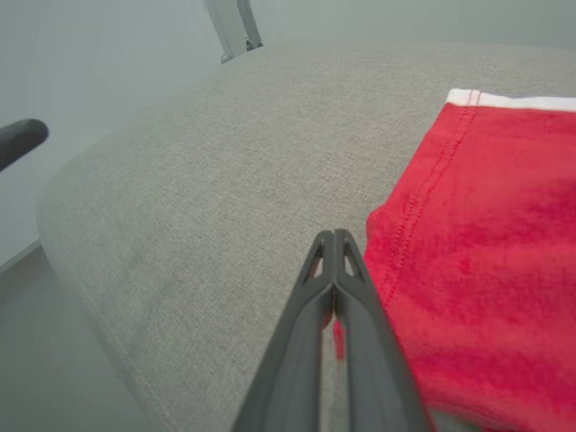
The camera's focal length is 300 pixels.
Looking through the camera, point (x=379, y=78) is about 11.8 inches away.
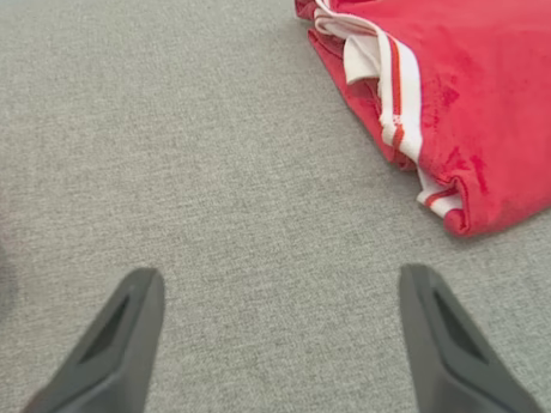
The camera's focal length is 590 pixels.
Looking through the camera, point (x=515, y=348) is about 7.7 inches away.
